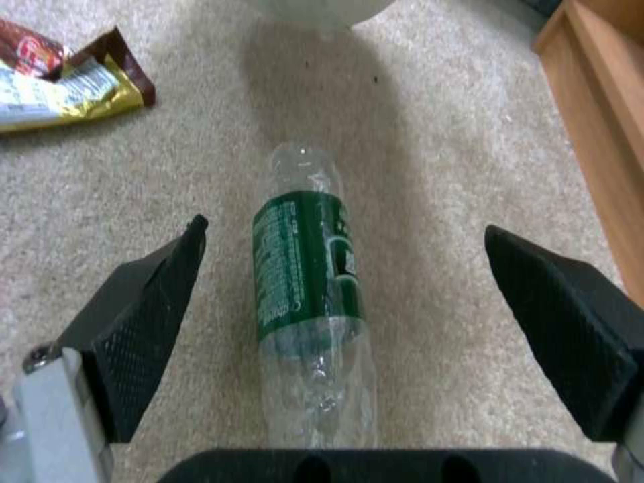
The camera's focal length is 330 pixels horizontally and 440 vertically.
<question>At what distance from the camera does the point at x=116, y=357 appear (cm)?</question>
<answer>7.3 centimetres</answer>
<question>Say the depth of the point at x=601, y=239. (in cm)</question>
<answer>35.9 centimetres</answer>
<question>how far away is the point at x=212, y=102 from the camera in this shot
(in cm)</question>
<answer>25.2 centimetres</answer>
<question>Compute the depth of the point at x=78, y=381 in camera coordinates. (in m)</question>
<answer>0.066 metres</answer>
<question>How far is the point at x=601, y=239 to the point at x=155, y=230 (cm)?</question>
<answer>44.2 centimetres</answer>
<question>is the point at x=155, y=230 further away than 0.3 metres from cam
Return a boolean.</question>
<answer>False</answer>
